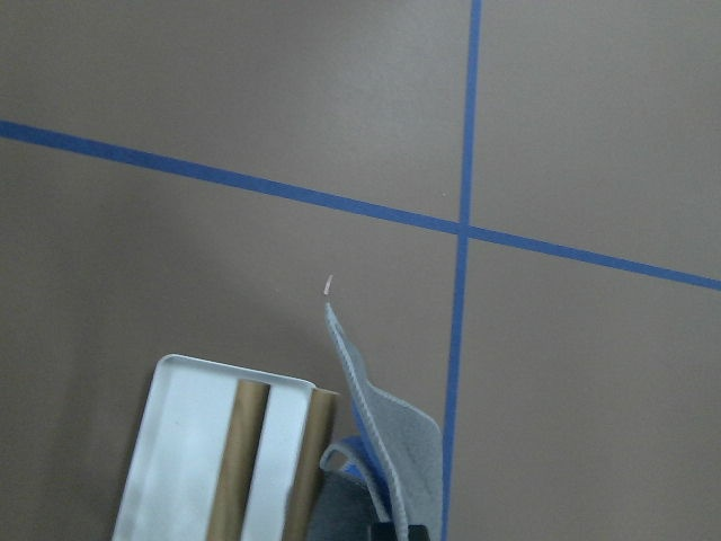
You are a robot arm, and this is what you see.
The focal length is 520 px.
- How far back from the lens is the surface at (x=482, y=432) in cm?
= 40.8
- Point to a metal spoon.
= Not in this picture
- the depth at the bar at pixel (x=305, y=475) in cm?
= 27.9
